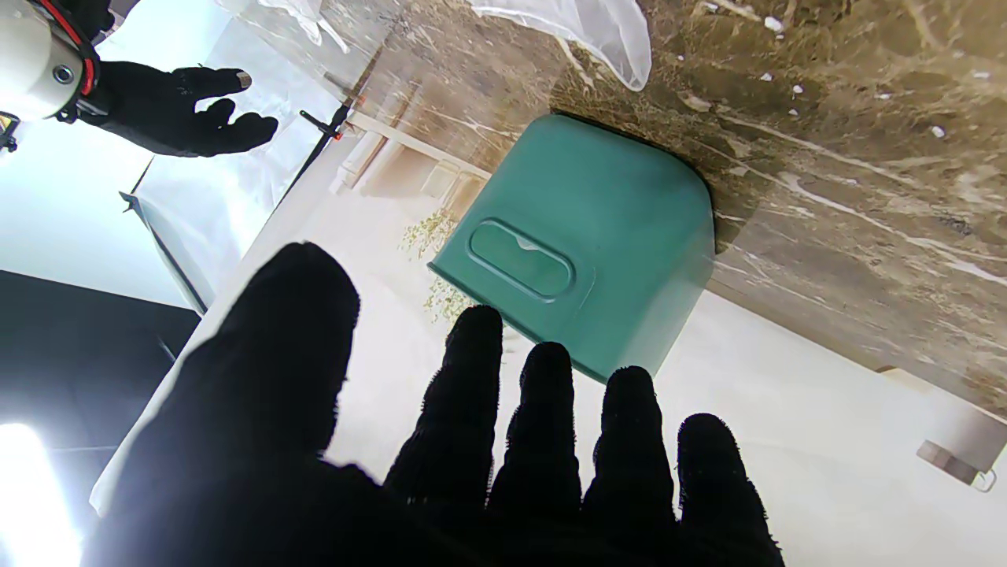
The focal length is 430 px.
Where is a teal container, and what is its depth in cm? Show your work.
Location: (578, 249)
Endpoints: (528, 338), (659, 151)
Apparent span = √((659 - 528)² + (338 - 151)²) = 228 px
Actual span ≈ 14.5 cm
Depth = focal length × actual span / apparent span = 430 × 14.5 / 228 = 27.3 cm
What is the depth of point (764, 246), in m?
0.329
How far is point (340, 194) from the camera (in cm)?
102.4
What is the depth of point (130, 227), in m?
2.476
